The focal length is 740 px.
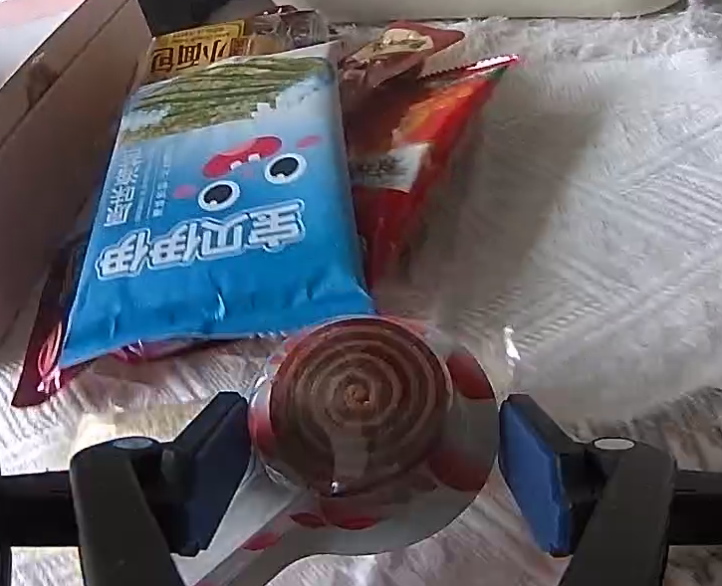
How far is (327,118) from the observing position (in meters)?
0.240

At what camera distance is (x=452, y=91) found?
0.874ft

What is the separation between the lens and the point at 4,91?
0.849ft

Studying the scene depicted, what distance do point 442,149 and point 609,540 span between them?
18.4 cm

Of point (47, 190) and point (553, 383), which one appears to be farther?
point (47, 190)

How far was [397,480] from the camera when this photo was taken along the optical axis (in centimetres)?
12.2

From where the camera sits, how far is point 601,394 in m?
0.192

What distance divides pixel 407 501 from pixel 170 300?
10.6cm

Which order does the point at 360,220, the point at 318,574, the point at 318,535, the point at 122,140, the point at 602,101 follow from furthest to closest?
the point at 602,101, the point at 122,140, the point at 360,220, the point at 318,574, the point at 318,535

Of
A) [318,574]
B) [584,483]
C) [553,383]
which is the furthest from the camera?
[553,383]

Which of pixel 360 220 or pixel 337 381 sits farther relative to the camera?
pixel 360 220

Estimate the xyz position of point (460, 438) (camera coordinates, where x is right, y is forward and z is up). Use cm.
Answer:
(1.7, 12.5, -2.5)

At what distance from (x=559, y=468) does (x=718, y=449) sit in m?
0.078

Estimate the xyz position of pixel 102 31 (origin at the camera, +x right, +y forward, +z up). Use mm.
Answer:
(-122, 317, 120)

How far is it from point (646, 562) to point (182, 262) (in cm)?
16.8

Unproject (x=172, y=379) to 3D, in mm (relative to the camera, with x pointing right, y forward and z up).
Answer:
(-59, 229, -28)

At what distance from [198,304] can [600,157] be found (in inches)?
6.00

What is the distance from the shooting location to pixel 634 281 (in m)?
0.216

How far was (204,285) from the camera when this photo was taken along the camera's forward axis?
0.205 meters

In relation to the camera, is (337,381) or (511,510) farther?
(511,510)

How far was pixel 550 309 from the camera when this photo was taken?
0.216 metres

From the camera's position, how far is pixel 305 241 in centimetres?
20.8

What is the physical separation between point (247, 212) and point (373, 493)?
0.118 metres
